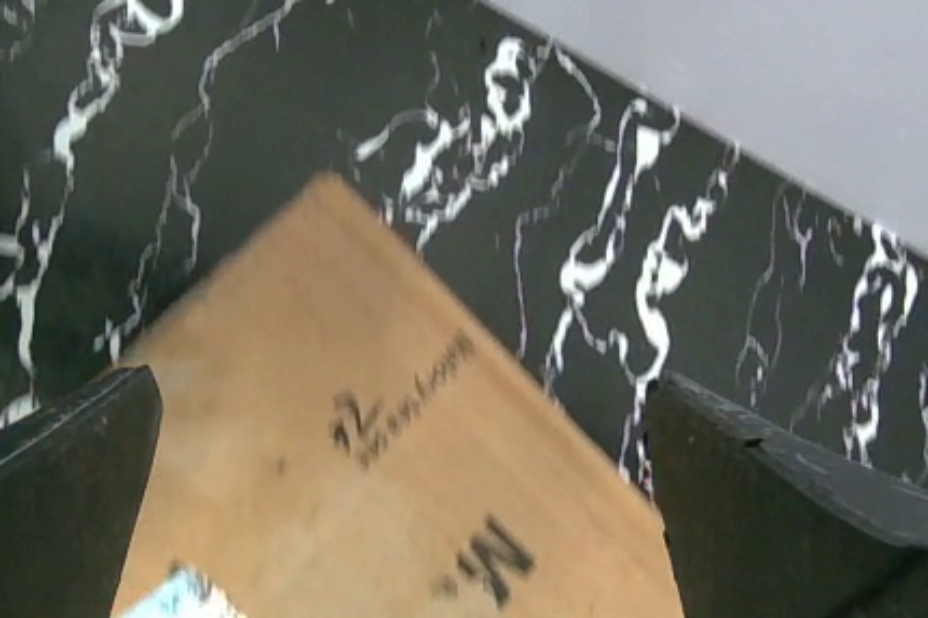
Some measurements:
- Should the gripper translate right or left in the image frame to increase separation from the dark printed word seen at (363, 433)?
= right
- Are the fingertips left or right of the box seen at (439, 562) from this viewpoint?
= left
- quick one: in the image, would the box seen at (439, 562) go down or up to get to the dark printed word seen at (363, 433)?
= up
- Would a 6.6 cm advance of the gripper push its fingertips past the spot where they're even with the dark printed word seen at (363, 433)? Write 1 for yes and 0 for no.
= 1
